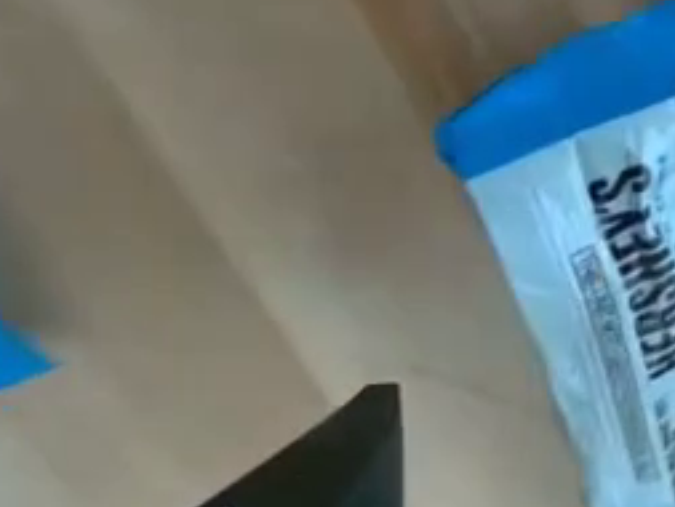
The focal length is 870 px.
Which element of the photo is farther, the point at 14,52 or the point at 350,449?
the point at 14,52

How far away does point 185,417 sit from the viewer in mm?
138

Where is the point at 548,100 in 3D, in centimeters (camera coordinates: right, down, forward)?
(2.5, -1.8, 10.0)

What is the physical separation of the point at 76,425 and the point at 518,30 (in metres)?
0.087

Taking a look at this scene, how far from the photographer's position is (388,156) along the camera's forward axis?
121 millimetres

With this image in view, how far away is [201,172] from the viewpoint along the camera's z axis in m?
0.123

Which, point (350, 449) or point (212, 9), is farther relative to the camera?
point (212, 9)

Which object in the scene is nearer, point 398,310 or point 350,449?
point 350,449

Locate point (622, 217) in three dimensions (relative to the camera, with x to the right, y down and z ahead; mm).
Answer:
(36, -5, 106)

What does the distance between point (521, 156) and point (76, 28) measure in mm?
57

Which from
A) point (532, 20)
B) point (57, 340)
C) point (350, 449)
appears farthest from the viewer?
point (57, 340)

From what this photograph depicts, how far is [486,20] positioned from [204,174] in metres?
0.043

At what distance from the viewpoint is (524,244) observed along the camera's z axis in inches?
4.27

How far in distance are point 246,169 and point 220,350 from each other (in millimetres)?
28

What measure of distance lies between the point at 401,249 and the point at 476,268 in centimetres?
1.1

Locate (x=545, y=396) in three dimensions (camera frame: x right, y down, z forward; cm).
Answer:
(3.3, 2.3, 13.5)

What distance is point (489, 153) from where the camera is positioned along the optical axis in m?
0.104

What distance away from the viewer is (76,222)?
0.414ft

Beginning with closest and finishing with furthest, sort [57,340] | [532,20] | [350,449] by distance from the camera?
1. [350,449]
2. [532,20]
3. [57,340]

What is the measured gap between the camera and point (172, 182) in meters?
0.123

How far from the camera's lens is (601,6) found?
0.111 metres

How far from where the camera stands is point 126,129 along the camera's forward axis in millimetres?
121
